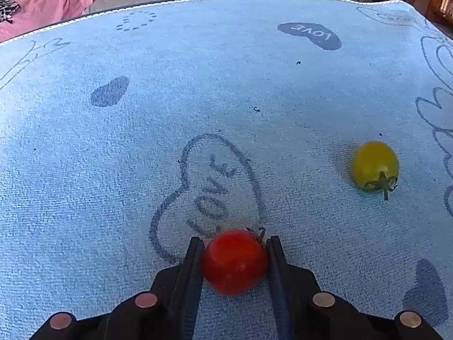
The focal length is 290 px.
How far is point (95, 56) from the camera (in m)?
0.241
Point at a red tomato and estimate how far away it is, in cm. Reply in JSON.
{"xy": [236, 261], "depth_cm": 10.6}
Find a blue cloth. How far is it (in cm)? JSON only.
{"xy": [51, 219], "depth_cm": 13.3}
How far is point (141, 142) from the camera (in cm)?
17.2
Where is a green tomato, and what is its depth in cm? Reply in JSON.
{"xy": [375, 166], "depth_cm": 13.9}
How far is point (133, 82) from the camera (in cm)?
21.1
